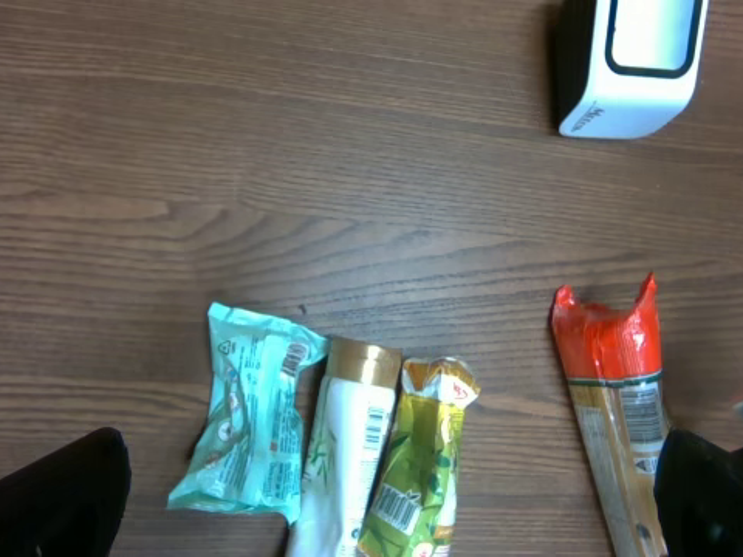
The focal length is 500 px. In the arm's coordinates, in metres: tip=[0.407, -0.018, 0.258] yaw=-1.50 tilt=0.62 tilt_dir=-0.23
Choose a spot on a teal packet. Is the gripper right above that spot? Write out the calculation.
Teal packet: pixel (246, 466)
Going straight down, the gripper lands at: (305, 378)
Error right in the picture ≈ -0.024 m
Error up in the picture ≈ 0.002 m
Picture right, in the arm's axes = (cos(yaw), sin(yaw)) = (cos(-1.50), sin(-1.50)) = (0.071, -0.997)
Picture up, in the arm's axes = (-sin(yaw), cos(yaw)) = (0.997, 0.071)
Move = error right × picture right + error up × picture up = -0.024 × (0.071, -0.997) + 0.002 × (0.997, 0.071) = (0.000, 0.024) m
Target = tip + move = (0.407, -0.018) + (0.000, 0.024) = (0.407, 0.006) m
Length of the move = √(0.000² + 0.024²) = 0.024 m
Lined up (within 0.02 m)? 0.024 ≥ 0.02, so no
